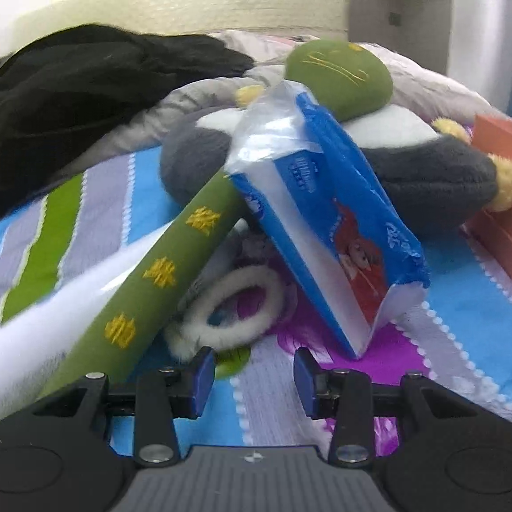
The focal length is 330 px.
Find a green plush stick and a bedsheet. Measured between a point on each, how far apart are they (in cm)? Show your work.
Green plush stick: at (139, 310), depth ≈ 15.9 cm
Bedsheet: at (475, 336), depth ≈ 20.0 cm
Gap across the image ≈ 22.0 cm
Depth gap = 20.0 − 15.9 = 4.1 cm
Straight-line distance = √(gap across the image² + depth gap²) = √(22.0² + 4.1²) = 22.4 cm
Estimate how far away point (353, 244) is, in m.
0.177
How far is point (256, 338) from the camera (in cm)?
20.7
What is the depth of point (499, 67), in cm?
136.0
